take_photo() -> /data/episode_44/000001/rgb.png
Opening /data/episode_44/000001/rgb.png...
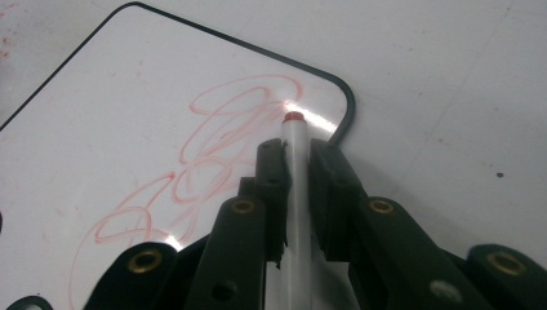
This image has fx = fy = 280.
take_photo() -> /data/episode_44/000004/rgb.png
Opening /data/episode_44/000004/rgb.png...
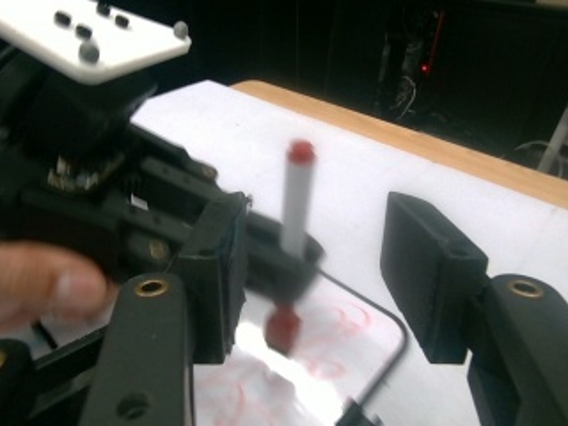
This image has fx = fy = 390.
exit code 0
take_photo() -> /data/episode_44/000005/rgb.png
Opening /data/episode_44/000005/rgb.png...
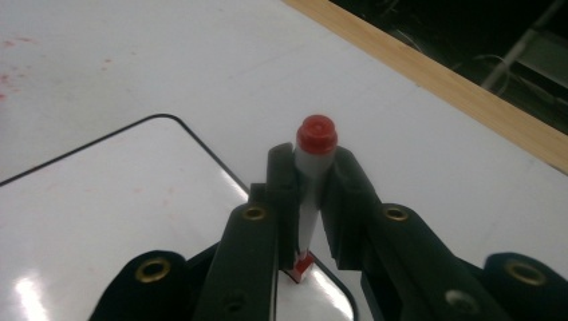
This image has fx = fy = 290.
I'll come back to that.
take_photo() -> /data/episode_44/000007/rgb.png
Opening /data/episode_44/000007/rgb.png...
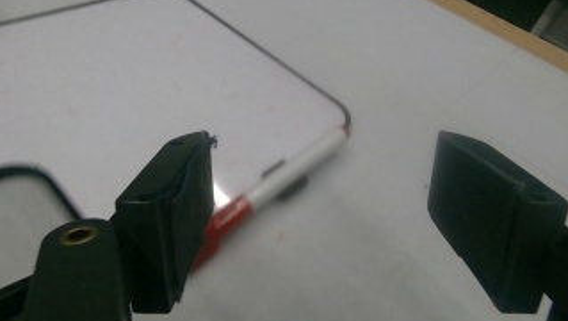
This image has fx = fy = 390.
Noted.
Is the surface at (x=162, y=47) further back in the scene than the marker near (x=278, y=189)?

Yep

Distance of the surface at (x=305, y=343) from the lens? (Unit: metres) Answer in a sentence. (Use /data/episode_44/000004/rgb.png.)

It's about 0.233 m away.

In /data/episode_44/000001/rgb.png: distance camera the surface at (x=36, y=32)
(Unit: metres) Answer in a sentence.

It's about 0.244 m away.

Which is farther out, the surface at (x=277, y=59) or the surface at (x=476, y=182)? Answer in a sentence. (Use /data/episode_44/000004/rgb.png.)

The surface at (x=277, y=59) is further away.

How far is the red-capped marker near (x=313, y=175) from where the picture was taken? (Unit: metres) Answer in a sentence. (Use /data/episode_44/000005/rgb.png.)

That's 0.089 m.

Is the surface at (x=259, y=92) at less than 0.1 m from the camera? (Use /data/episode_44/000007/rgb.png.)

Nope

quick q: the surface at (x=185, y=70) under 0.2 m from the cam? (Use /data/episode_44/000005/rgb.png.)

Nope

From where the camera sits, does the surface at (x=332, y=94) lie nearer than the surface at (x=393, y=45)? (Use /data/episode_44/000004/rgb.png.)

Yep

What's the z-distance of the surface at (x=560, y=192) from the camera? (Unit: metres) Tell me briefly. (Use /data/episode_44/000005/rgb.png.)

Somewhere near 0.239 m.

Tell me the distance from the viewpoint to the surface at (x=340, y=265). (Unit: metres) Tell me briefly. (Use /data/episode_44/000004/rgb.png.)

0.292 m, roughly.

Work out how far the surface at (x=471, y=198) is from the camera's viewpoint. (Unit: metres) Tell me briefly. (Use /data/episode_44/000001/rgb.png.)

Depth: 0.099 m.

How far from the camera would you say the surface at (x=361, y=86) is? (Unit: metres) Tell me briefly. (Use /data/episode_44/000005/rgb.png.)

About 0.292 m from the camera.

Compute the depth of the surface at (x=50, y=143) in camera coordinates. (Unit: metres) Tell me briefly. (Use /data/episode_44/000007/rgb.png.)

Maybe 0.194 m.

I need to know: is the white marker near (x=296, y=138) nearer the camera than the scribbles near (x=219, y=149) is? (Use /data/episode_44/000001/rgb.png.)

Yep

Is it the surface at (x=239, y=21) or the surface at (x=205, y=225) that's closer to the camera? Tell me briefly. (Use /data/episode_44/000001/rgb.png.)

The surface at (x=205, y=225), it seems.

